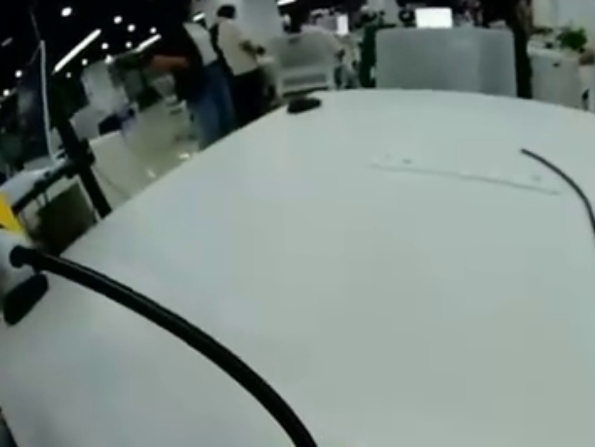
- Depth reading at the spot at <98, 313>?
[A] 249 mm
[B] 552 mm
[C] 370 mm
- C
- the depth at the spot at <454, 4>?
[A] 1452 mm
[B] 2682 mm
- B
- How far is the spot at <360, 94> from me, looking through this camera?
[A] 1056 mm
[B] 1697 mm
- A
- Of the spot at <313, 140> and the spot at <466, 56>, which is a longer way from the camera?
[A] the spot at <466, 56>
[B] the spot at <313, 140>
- A
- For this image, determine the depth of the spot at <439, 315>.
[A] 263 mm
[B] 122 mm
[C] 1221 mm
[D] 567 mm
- A
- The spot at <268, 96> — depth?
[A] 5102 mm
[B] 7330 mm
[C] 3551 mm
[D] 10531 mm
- C
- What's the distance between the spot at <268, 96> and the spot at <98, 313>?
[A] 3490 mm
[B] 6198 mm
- A
